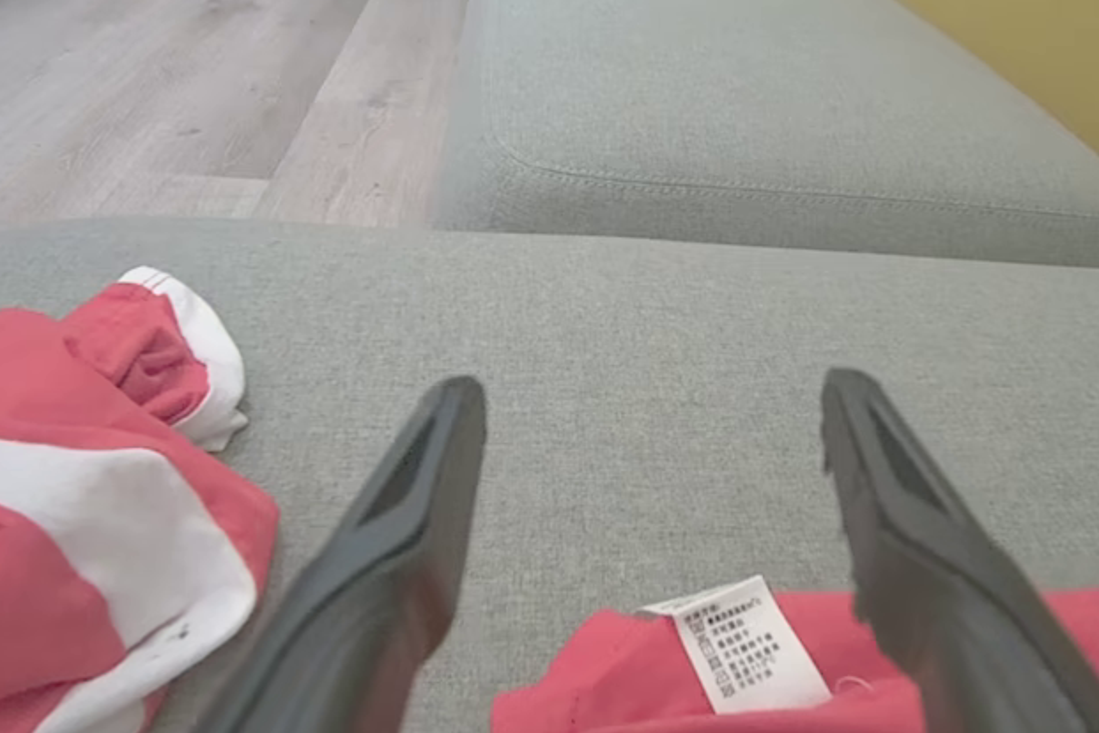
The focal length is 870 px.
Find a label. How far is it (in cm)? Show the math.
Location: (756, 673)
Opposite edges: (697, 676), (787, 623)
Size in pixels = √((787 − 697)² + (676 − 623)²) = 104 px
True size ≈ 2.5 cm
Distance from the camera = focal length × true size / size in pixels = 870 × 2.5 / 104 = 20.9 cm
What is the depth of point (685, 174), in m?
0.601
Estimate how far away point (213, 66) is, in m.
1.529
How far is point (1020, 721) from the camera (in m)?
0.062
